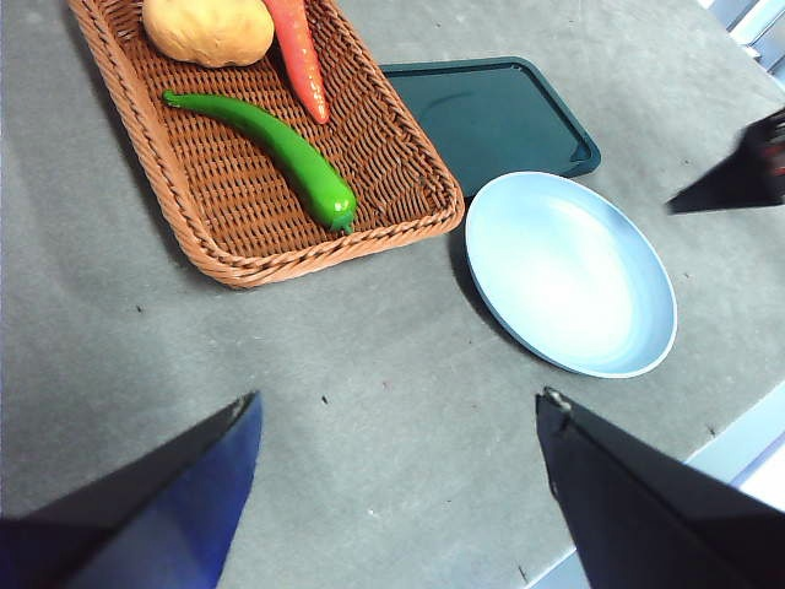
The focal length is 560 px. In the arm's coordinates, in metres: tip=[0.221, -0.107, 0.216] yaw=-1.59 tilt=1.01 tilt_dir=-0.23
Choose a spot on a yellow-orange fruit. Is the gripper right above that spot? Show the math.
Yellow-orange fruit: at (206, 30)
Going straight down, the gripper lands at: (278, 562)
Error right in the picture ≈ -0.101 m
Error up in the picture ≈ 0.324 m
Picture right, in the arm's axes = (cos(yaw), sin(yaw)) = (cos(-1.59), sin(-1.59)) = (-0.019, -1.000)
Picture up, in the arm's axes = (-sin(yaw), cos(yaw)) = (1.000, -0.019)
Move = error right × picture right + error up × picture up = -0.101 × (-0.019, -1.000) + 0.324 × (1.000, -0.019) = (0.326, 0.095) m
New position = tip + move = (0.221, -0.107) + (0.326, 0.095) = (0.547, -0.012) m
Distance to move = √(0.326² + 0.095²) = 0.340 m
Lined up (within 0.02 m)? 0.340 ≥ 0.02, so no
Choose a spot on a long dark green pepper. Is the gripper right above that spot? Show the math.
Long dark green pepper: at (276, 147)
Going straight down, the gripper lands at: (278, 562)
Error right in the picture ≈ -0.041 m
Error up in the picture ≈ 0.253 m
Picture right, in the arm's axes = (cos(yaw), sin(yaw)) = (cos(-1.59), sin(-1.59)) = (-0.019, -1.000)
Picture up, in the arm's axes = (-sin(yaw), cos(yaw)) = (1.000, -0.019)
Move = error right × picture right + error up × picture up = -0.041 × (-0.019, -1.000) + 0.253 × (1.000, -0.019) = (0.254, 0.036) m
New position = tip + move = (0.221, -0.107) + (0.254, 0.036) = (0.475, -0.071) m
Distance to move = √(0.254² + 0.036²) = 0.257 m
Lined up (within 0.02 m)? 0.257 ≥ 0.02, so no
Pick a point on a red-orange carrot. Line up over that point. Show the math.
Red-orange carrot: at (297, 55)
Going straight down, the gripper lands at: (278, 562)
Error right in the picture ≈ -0.038 m, ignoring height (the point only appears right of the landing spot because of the viewpoint)
Error up in the picture ≈ 0.344 m
Picture right, in the arm's axes = (cos(yaw), sin(yaw)) = (cos(-1.59), sin(-1.59)) = (-0.019, -1.000)
Picture up, in the arm's axes = (-sin(yaw), cos(yaw)) = (1.000, -0.019)
Move = error right × picture right + error up × picture up = -0.038 × (-0.019, -1.000) + 0.344 × (1.000, -0.019) = (0.345, 0.031) m
New position = tip + move = (0.221, -0.107) + (0.345, 0.031) = (0.566, -0.076) m
Distance to move = √(0.345² + 0.031²) = 0.346 m
Lined up before the move (within 0.02 m)? 0.346 ≥ 0.02, so no
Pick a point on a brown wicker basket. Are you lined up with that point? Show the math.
Brown wicker basket: at (234, 263)
Going straight down, the gripper lands at: (278, 562)
Error right in the picture ≈ -0.051 m
Error up in the picture ≈ 0.133 m
Picture right, in the arm's axes = (cos(yaw), sin(yaw)) = (cos(-1.59), sin(-1.59)) = (-0.019, -1.000)
Picture up, in the arm's axes = (-sin(yaw), cos(yaw)) = (1.000, -0.019)
Move = error right × picture right + error up × picture up = -0.051 × (-0.019, -1.000) + 0.133 × (1.000, -0.019) = (0.134, 0.048) m
New position = tip + move = (0.221, -0.107) + (0.134, 0.048) = (0.355, -0.059) m
Distance to move = √(0.134² + 0.048²) = 0.142 m
Lined up (within 0.02 m)? 0.142 ≥ 0.02, so no
